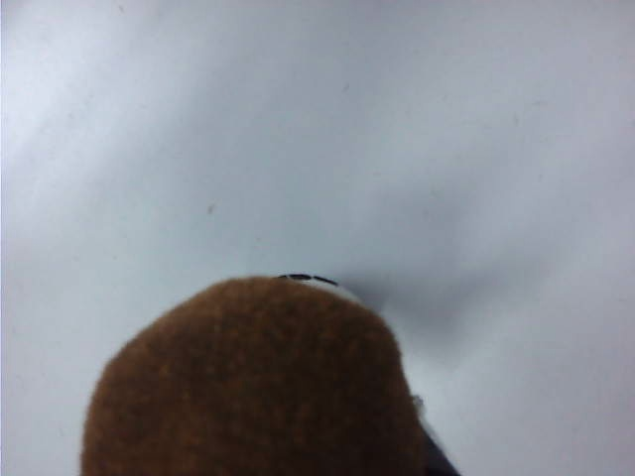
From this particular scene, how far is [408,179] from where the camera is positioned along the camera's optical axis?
15.3 cm

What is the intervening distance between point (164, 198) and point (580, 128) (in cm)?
14.2

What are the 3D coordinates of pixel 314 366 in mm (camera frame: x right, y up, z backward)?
(-1, -19, -65)

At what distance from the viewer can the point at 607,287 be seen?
15.4 cm

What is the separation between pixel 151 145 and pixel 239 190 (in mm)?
34

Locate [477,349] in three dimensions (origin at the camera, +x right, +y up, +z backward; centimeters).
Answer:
(5.5, -4.0, -16.0)

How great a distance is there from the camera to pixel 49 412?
6.89 inches

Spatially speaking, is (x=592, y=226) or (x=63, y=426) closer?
(x=592, y=226)

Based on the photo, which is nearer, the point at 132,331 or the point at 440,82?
the point at 440,82

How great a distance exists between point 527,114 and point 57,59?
0.16 metres

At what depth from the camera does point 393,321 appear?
6.34 inches

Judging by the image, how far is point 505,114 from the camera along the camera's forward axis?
148 mm

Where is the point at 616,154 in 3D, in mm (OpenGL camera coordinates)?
(95, 27, -147)

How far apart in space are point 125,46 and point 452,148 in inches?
4.54

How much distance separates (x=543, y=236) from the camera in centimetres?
15.3

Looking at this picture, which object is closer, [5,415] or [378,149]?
[378,149]

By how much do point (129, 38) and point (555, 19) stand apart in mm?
139

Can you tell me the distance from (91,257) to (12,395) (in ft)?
0.22

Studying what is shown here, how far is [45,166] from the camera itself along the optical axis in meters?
0.16

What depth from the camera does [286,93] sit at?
152mm

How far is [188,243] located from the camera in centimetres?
16.1
